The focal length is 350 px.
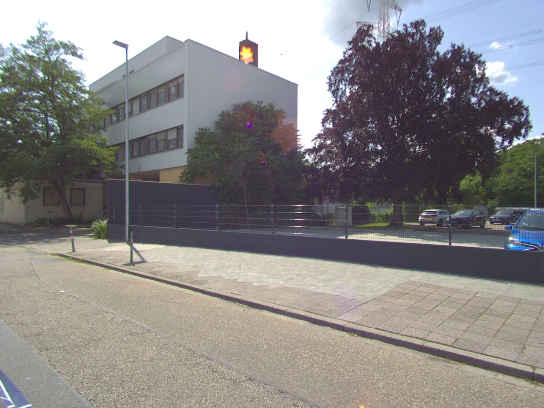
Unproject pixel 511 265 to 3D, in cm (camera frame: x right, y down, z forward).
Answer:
(464, 115, 678)

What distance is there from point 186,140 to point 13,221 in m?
19.7

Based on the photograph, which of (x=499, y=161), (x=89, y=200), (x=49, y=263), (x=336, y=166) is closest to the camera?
(x=49, y=263)

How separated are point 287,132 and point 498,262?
1972 centimetres

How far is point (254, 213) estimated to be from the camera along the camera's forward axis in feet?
77.7

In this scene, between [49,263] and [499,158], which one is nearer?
[49,263]

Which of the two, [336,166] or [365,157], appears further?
[336,166]

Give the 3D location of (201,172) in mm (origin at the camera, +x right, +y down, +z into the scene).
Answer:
(-4245, -1850, 21355)

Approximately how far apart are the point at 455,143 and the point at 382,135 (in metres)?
4.38

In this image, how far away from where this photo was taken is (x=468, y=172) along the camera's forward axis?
80.5ft

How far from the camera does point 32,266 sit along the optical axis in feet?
32.0

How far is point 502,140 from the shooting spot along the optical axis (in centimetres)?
2481

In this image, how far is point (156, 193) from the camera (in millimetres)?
18800

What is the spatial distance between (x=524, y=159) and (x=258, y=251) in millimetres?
72313

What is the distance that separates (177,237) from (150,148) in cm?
1560

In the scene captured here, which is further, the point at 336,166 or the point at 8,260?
the point at 336,166

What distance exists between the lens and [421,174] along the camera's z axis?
22416 millimetres

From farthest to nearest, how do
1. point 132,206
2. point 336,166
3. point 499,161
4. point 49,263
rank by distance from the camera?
point 336,166 → point 499,161 → point 132,206 → point 49,263

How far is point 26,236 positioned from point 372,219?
26786 millimetres

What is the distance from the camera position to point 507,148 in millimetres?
23539

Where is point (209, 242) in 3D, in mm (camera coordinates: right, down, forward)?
(-2195, 1315, 12374)

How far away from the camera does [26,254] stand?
12.1 meters

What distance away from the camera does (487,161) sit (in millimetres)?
22700
